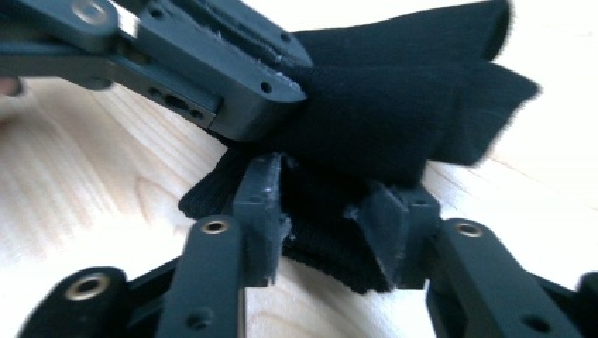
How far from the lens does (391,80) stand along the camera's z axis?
0.236ft

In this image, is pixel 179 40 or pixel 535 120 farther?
pixel 535 120

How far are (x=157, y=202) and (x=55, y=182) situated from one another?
0.049 metres

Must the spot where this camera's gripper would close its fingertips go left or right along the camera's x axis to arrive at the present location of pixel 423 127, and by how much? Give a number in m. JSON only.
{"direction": "right", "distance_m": 0.021}

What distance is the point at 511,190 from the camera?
121 mm

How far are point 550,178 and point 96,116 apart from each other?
206 millimetres

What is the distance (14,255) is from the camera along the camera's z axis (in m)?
0.116

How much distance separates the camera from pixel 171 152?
0.450 feet

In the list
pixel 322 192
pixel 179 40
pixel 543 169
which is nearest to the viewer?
pixel 179 40

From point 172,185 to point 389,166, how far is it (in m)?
0.091

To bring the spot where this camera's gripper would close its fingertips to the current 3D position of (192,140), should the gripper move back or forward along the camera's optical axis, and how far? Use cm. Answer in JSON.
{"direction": "forward", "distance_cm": 2.8}

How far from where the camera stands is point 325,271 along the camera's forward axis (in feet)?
0.321

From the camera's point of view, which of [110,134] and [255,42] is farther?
[110,134]

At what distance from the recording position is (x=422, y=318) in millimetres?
99

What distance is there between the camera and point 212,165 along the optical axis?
0.133 metres

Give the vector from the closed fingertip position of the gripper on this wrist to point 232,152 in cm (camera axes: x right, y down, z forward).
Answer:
(-3.4, -1.5, 0.4)

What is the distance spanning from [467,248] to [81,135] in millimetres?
164

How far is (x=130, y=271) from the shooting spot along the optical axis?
0.112m

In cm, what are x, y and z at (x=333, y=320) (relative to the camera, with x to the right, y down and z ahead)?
(1.2, 4.9, 10.0)

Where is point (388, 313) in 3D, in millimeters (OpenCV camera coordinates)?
(30, 47, 100)

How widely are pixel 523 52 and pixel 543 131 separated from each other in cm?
5.3

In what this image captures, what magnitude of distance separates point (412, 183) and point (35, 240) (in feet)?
0.461

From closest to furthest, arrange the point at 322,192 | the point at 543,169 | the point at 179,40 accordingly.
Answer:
the point at 179,40 < the point at 322,192 < the point at 543,169

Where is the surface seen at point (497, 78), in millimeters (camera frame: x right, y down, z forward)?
(53, -25, 81)

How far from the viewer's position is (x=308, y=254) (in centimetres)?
9.8

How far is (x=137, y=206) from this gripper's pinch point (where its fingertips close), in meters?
0.076
